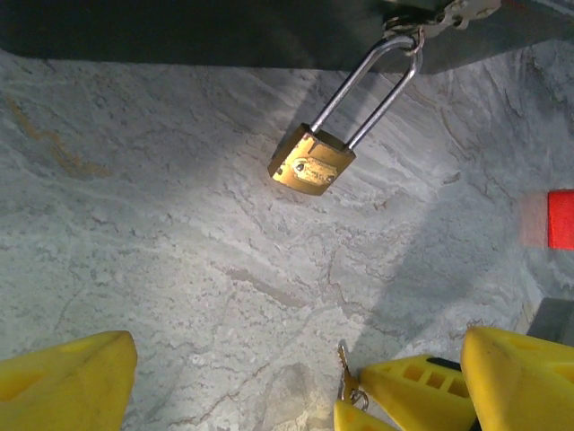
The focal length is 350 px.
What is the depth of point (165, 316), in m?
0.13
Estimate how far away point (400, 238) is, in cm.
21.5
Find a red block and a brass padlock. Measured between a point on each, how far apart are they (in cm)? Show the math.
Red block: at (559, 201), depth ~ 36.1 cm
Brass padlock: at (314, 157), depth ~ 14.2 cm
Difference across the image ~ 26.9 cm
Depth difference = 36.1 - 14.2 = 21.9 cm
Distance = sqrt(difference across the image**2 + depth difference**2) = sqrt(26.9**2 + 21.9**2) = 34.7 cm
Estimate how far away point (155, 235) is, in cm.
12.7
